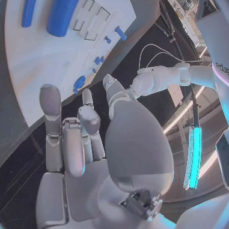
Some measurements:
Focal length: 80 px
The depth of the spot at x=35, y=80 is one hundred sixteen millimetres.
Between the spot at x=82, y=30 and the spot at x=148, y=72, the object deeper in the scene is the spot at x=148, y=72.
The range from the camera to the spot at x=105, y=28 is one hundred seventy-five millimetres.
